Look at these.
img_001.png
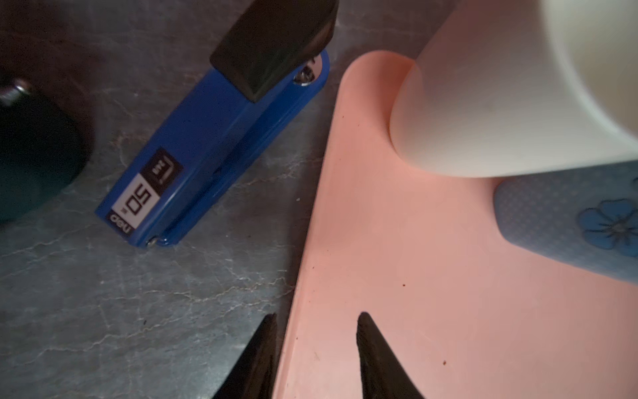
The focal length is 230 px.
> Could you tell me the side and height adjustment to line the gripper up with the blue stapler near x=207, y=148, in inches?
1.9 inches left, 2.4 inches up
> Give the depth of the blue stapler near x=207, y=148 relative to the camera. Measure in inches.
3.9 inches
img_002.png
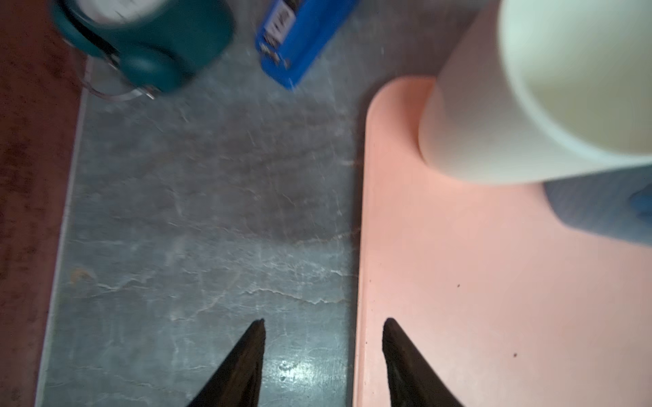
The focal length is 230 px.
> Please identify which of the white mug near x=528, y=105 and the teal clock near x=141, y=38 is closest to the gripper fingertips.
the white mug
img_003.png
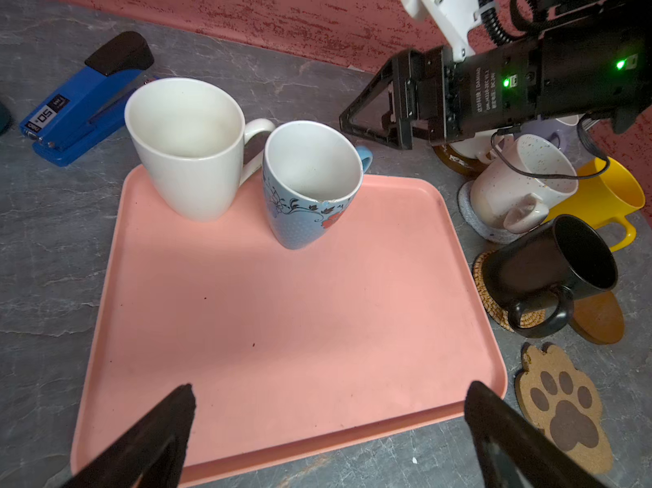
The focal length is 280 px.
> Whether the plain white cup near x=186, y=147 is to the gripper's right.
no
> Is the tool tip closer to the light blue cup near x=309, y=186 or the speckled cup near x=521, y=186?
the light blue cup
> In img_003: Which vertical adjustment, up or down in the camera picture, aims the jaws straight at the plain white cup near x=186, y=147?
up
